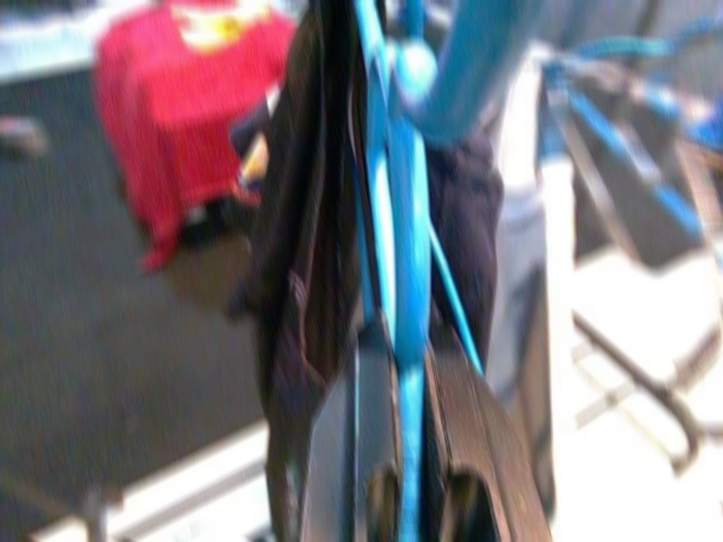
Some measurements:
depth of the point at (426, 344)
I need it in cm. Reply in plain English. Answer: Close to 8.0 cm.
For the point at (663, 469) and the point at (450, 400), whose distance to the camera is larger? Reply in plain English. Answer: That would be the point at (663, 469).
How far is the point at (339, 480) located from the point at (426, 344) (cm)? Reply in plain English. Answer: Best guess: 2.7 cm.
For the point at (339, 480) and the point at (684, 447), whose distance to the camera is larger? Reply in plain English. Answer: The point at (684, 447) is further.
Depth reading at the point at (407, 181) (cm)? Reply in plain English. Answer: Its depth is about 7.5 cm.
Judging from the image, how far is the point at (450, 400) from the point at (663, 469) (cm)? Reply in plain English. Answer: Looks like 104.2 cm.
